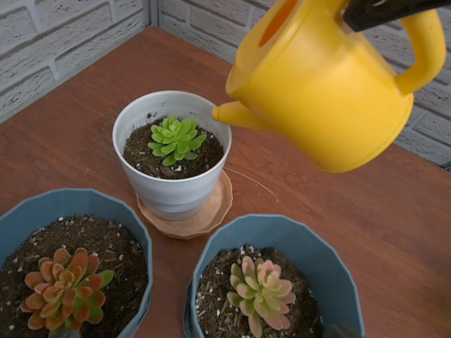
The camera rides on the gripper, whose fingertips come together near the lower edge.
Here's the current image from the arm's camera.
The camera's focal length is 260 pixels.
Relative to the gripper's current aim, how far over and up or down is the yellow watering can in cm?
right by 7.2, up by 6.5
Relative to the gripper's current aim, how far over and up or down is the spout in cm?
right by 2.3, up by 3.6
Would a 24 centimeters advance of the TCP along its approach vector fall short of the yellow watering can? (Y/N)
N.
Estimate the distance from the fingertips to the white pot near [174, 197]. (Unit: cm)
20.3
